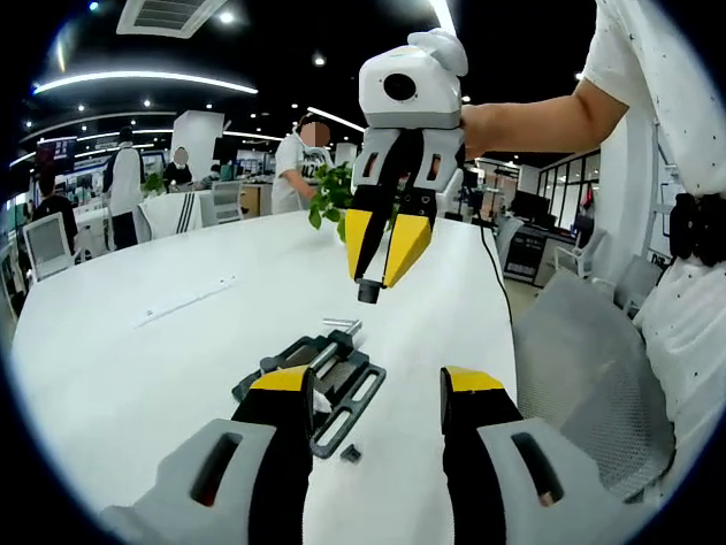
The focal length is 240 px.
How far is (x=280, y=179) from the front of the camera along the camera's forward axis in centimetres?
157.3

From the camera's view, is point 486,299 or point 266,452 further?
point 486,299

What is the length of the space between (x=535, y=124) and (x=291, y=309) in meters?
0.474

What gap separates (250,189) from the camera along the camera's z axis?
408.1 centimetres

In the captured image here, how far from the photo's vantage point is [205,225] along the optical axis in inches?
38.63

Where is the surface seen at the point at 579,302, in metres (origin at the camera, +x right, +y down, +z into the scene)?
(0.339, 0.052, 0.269)

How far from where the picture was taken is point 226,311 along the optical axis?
40.1 cm

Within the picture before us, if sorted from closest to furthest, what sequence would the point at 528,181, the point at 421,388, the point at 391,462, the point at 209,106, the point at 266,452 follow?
the point at 266,452 → the point at 391,462 → the point at 421,388 → the point at 209,106 → the point at 528,181

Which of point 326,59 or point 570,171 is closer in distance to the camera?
point 326,59

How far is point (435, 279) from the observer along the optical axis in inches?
25.32

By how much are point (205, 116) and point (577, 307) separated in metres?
6.133

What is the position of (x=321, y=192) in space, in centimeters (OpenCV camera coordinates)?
(-14.5, -27.5, 80.3)

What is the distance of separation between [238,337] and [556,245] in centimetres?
310.8

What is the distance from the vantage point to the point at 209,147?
404.1 cm

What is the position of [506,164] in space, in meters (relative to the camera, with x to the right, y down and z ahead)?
(3.721, -2.787, 5.085)

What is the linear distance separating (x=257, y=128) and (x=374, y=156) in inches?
250.32

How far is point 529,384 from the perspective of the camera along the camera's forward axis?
0.896 feet

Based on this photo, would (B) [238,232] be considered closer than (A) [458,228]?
Yes

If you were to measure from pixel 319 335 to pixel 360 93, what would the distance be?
33.6 cm

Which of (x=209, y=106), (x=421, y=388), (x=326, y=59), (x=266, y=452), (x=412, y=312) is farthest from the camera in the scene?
(x=209, y=106)

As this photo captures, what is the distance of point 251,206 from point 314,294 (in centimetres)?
442.6

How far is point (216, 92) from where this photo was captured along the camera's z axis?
3084 millimetres

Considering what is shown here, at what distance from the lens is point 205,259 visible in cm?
61.4
